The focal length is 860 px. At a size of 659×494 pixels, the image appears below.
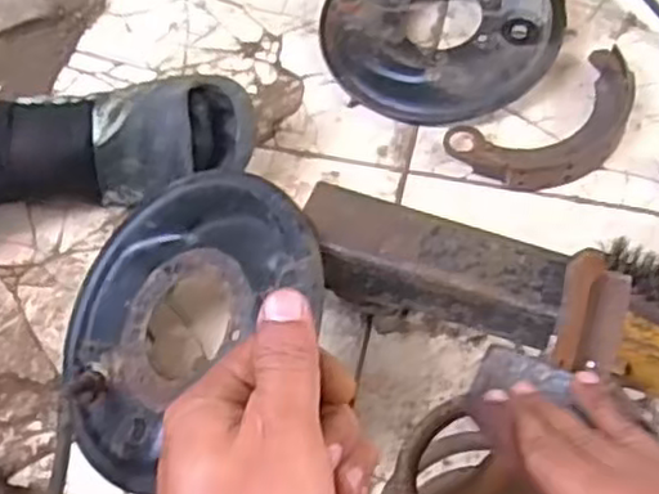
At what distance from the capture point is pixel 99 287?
2.636 feet

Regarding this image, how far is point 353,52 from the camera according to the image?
97.7cm

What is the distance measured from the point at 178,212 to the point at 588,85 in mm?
479

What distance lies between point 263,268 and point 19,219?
335 millimetres

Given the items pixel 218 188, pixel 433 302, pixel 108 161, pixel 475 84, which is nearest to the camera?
pixel 433 302

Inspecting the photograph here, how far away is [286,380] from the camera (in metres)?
0.30

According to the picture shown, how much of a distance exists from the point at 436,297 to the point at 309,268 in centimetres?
10.6

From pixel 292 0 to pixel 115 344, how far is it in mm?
484

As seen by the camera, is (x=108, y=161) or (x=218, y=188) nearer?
(x=218, y=188)

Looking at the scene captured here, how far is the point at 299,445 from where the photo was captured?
29.1cm

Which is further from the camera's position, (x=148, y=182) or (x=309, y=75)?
(x=309, y=75)

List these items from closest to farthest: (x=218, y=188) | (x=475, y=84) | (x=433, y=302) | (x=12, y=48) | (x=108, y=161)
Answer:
1. (x=433, y=302)
2. (x=218, y=188)
3. (x=108, y=161)
4. (x=475, y=84)
5. (x=12, y=48)

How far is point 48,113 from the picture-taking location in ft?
2.69

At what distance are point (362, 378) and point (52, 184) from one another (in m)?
0.34

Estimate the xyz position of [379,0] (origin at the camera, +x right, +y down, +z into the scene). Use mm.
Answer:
(58, -276, 992)

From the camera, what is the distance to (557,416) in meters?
0.37

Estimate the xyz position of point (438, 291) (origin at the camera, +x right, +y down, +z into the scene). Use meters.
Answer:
(0.086, 0.035, 0.670)

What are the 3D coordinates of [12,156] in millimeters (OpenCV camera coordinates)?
(-281, -79, 811)

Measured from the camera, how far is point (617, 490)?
315 millimetres

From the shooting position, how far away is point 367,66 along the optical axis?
0.96 meters

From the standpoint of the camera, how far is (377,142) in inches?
36.78

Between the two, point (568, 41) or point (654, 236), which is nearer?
point (654, 236)

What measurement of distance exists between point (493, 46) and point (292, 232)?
38.4 centimetres
